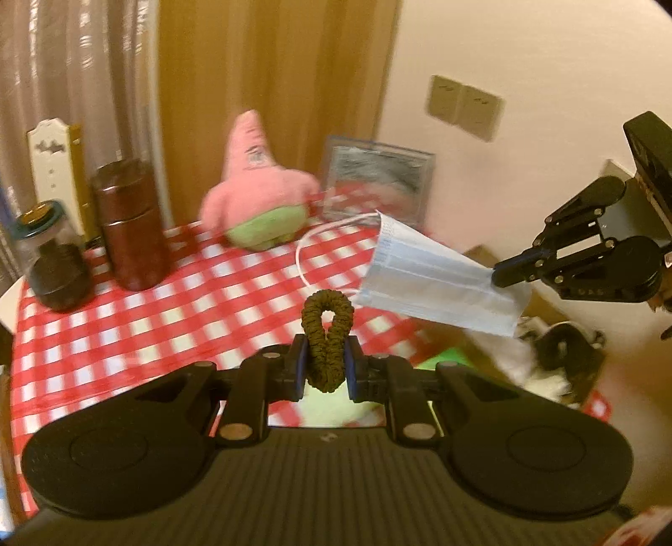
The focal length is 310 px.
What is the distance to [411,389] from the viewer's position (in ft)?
0.254

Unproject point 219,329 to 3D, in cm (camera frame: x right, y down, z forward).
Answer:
(-15.4, 9.1, 42.2)

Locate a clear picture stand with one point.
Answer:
(378, 181)

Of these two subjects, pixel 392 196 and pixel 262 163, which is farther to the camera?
pixel 392 196

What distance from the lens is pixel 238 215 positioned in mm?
494

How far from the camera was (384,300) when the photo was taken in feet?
0.782

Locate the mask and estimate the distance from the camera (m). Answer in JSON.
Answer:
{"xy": [433, 279], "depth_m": 0.233}

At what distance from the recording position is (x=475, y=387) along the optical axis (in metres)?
0.079

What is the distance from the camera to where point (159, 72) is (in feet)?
1.264

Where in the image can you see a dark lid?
[38,218]

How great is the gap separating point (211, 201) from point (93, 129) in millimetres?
987

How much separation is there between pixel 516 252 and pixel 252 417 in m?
0.571

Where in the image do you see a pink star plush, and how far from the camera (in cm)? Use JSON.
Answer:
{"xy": [255, 198], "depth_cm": 48.9}

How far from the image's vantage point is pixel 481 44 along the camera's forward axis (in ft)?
1.337

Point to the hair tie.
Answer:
[327, 336]

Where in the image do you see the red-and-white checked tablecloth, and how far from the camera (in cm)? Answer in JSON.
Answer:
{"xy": [167, 311], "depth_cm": 43.1}

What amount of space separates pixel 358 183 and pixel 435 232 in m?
0.209

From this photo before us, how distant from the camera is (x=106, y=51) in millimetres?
742

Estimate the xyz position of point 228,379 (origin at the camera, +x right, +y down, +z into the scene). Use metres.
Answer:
(-0.030, 0.035, 0.088)

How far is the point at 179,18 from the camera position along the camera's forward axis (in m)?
0.340

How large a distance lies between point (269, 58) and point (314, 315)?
52.5 cm

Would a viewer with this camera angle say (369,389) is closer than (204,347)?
Yes
